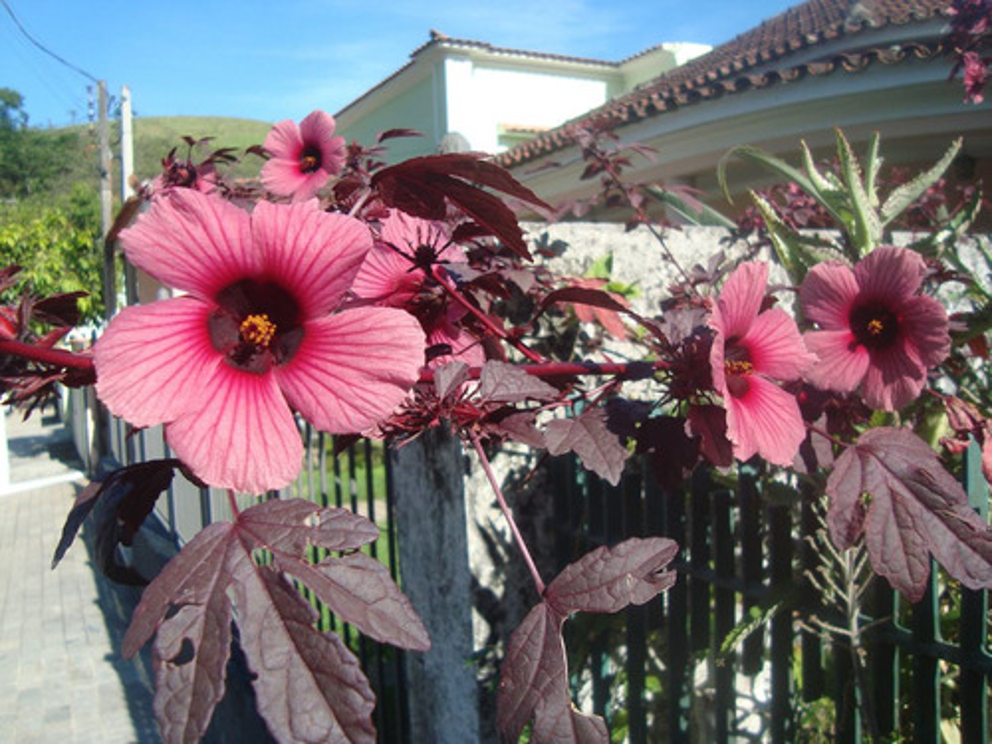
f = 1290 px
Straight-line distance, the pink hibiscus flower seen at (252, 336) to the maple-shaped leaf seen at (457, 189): 9 centimeters.
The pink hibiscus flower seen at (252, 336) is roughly 10 centimeters across.
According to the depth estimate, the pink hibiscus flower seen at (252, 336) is 44 centimeters from the camera.
